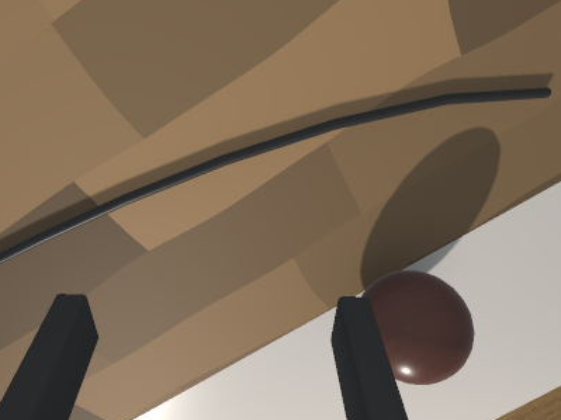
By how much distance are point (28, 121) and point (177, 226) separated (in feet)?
0.28

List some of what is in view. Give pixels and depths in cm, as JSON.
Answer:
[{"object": "ball", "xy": [421, 326], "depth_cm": 22.8}]

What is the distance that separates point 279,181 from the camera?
215 mm

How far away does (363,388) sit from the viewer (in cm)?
10.1

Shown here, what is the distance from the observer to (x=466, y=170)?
24.6cm

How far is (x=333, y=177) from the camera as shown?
22.3 cm

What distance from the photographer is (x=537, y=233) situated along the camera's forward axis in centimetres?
29.8

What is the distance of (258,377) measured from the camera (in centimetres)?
30.9

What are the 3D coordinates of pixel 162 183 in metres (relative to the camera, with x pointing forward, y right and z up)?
(0.191, -0.057, 0.013)

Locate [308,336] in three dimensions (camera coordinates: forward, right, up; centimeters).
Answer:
(29.7, 1.9, -9.0)

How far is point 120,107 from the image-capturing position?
171mm

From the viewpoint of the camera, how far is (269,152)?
203 mm

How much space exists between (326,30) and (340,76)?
0.073ft
